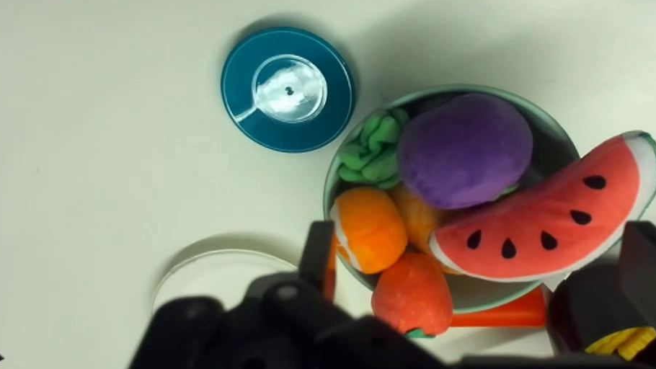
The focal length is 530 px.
The depth of the point at (319, 291) is 4.8 in.
Going straight from the point at (95, 26) to the point at (484, 1) covers 11.0 in.
From the look of it, the point at (128, 53) is 15.9 in from the camera.
The point at (204, 39) lies at a distance from the point at (128, 53) of about 2.3 in.
The z-distance from the camera to the point at (204, 39) is 15.4 in.
Seen from the camera, the point at (164, 227) lies at a depth of 18.7 in.
Along the camera's viewing axis, the point at (484, 1) is 14.0 in out.
